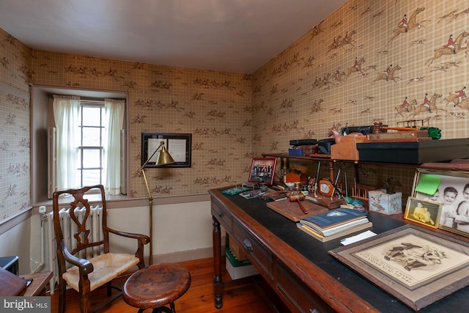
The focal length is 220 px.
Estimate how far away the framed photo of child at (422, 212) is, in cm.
89.9
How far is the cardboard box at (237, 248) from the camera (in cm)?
211.9
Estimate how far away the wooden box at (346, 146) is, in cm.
108.3
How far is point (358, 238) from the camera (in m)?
0.835
